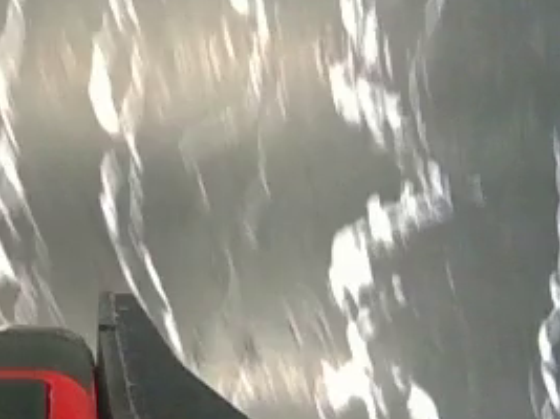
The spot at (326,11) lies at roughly 40 centimeters from the camera.
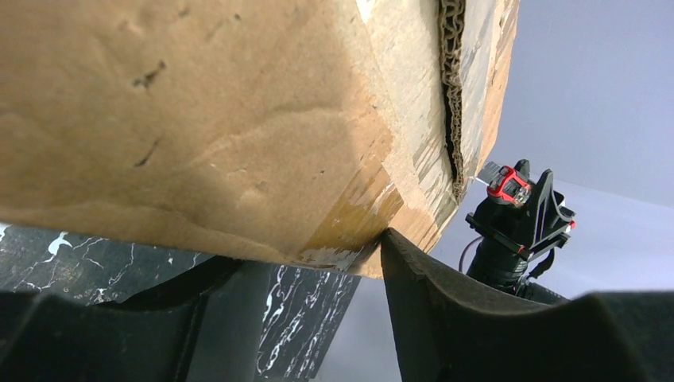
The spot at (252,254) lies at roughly 9 centimeters from the camera.
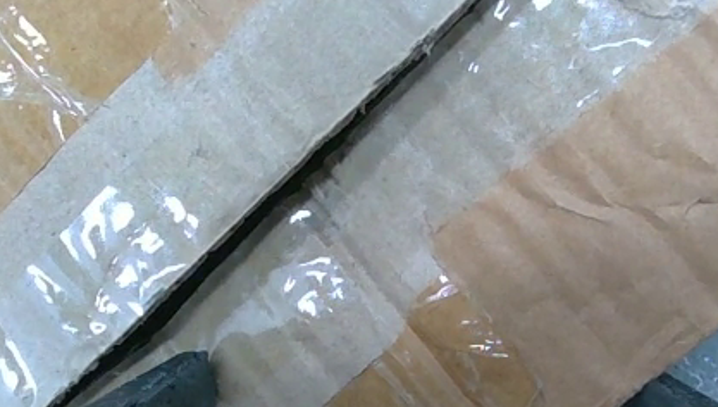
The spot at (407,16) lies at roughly 11 centimeters from the camera.
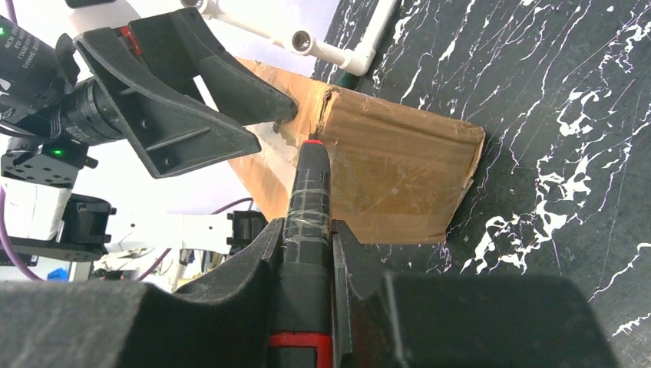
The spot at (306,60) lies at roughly 80 centimeters from the camera.
